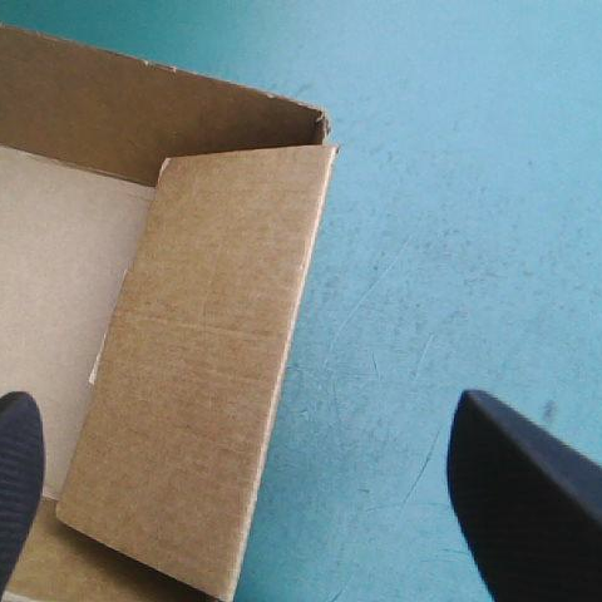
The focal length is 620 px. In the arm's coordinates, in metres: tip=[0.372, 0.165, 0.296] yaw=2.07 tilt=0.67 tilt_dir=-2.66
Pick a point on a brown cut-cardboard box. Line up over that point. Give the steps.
Brown cut-cardboard box: pixel (74, 172)
Where the gripper would land: (232, 450)
Error right in the picture ≈ -0.093 m
Error up in the picture ≈ 0.157 m
Picture right, in the arm's axes = (cos(yaw), sin(yaw)) = (cos(2.07), sin(2.07)) = (-0.479, 0.878)
Picture up, in the arm's axes = (-sin(yaw), cos(yaw)) = (-0.878, -0.479)
Move = error right * picture right + error up * picture up = -0.093 * (-0.479, 0.878) + 0.157 * (-0.878, -0.479) = (-0.093, -0.157) m
New position = tip + move = (0.372, 0.165) + (-0.093, -0.157) = (0.279, 0.008) m
Length of the move = sqrt((-0.093)^2 + (-0.157)^2) = 0.182 m
Lined up before the move (within 0.02 m)? 0.182 >= 0.02, so no
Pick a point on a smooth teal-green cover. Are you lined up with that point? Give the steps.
Smooth teal-green cover: pixel (475, 264)
Where the gripper would land: (232, 450)
Error right in the picture ≈ 0.141 m
Error up in the picture ≈ 0.111 m
Picture right, in the arm's axes = (cos(yaw), sin(yaw)) = (cos(2.07), sin(2.07)) = (-0.479, 0.878)
Picture up, in the arm's axes = (-sin(yaw), cos(yaw)) = (-0.878, -0.479)
Move = error right * picture right + error up * picture up = 0.141 * (-0.479, 0.878) + 0.111 * (-0.878, -0.479) = (-0.165, 0.071) m
New position = tip + move = (0.372, 0.165) + (-0.165, 0.071) = (0.207, 0.236) m
Length of the move = sqrt((-0.165)^2 + 0.071^2) = 0.180 m
Lined up (within 0.02 m)? 0.180 >= 0.02, so no
